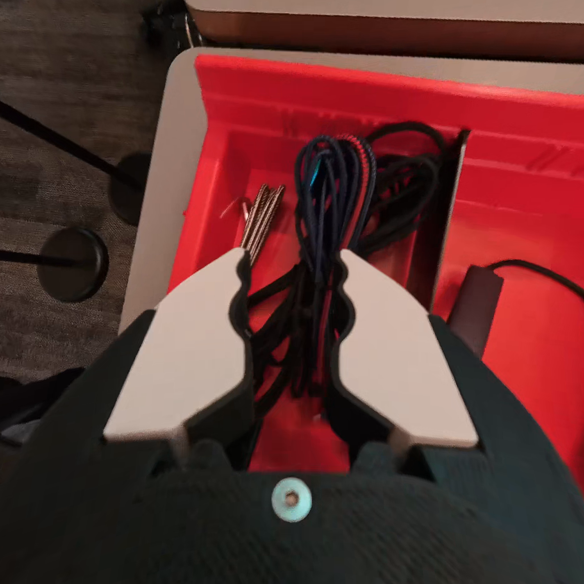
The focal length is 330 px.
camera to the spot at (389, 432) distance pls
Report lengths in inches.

Roughly 2.6 inches.

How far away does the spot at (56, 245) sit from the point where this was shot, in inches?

Estimated at 41.8 inches.

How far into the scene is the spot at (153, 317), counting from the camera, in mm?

92 millimeters from the camera.

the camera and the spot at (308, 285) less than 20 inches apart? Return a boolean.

True

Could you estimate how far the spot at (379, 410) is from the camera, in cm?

Around 7.0 centimeters.

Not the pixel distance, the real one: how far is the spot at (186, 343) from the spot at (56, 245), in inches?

The distance is about 48.7 inches.

